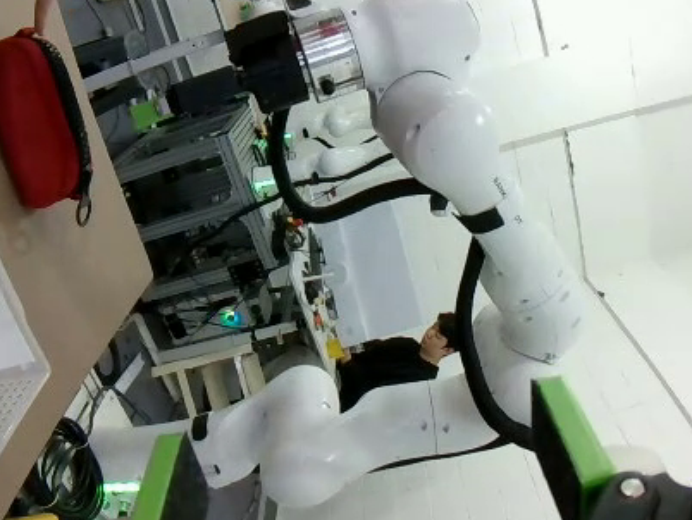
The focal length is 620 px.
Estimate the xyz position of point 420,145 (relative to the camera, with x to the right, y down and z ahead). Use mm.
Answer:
(66, -101, 546)

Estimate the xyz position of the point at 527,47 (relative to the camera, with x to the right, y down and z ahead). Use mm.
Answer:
(1147, -1333, 3681)

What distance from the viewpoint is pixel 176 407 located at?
294.9cm

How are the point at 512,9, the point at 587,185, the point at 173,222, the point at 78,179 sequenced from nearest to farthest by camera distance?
the point at 78,179
the point at 173,222
the point at 512,9
the point at 587,185

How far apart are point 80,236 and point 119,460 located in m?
0.340

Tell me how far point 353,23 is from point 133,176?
2.148 m

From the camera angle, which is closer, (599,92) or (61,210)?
(61,210)

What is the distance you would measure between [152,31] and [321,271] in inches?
69.95

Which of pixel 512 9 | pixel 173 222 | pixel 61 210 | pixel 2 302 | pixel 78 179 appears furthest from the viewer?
pixel 512 9

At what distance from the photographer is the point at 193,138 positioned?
255.2 centimetres

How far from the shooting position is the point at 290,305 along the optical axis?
290.7 cm

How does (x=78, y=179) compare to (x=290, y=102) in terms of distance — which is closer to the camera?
(x=290, y=102)

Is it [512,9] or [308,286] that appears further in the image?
[512,9]

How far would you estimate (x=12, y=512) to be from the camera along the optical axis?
2.199ft

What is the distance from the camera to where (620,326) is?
3880mm

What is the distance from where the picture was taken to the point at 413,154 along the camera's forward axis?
1.824 feet

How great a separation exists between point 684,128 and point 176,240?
3394mm

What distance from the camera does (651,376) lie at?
336.9 centimetres

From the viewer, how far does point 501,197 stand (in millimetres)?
593

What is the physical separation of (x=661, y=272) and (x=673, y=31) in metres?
1.722

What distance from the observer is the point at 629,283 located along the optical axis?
13.900 feet

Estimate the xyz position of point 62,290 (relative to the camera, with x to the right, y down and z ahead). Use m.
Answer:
(-0.360, 0.040, 0.742)

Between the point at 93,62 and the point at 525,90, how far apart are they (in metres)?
2.690
